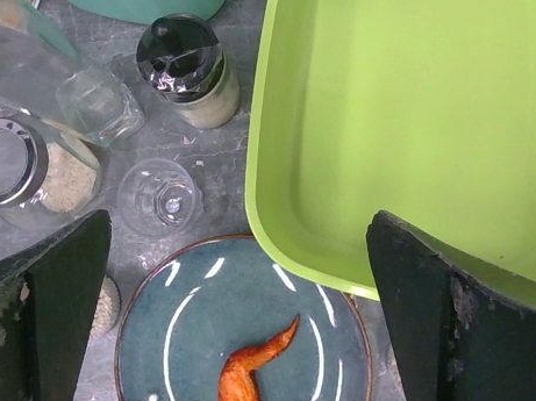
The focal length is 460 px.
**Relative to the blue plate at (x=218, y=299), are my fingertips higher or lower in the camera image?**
higher

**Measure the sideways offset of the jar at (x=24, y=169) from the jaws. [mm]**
left 159 mm

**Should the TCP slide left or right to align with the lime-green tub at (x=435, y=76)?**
right

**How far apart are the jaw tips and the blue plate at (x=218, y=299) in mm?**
268 mm

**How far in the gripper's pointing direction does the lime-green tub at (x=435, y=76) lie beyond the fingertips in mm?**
240 mm

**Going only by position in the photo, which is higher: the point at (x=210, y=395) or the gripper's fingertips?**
the gripper's fingertips

